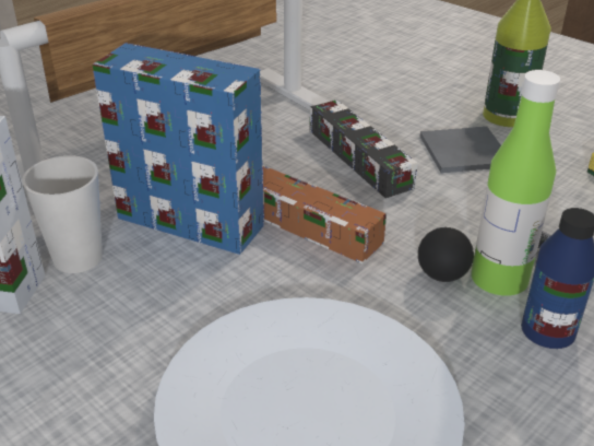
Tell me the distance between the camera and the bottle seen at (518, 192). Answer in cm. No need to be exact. 72 centimeters
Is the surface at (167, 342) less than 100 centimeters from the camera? yes
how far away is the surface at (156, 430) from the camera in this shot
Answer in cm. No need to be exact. 63 centimeters
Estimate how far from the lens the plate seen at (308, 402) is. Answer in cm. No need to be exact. 67 centimeters
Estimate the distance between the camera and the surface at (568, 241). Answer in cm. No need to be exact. 68 centimeters
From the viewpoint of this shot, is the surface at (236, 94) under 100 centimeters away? yes
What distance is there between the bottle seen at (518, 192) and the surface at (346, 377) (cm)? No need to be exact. 24 centimeters
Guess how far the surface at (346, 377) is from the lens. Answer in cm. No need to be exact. 70 centimeters
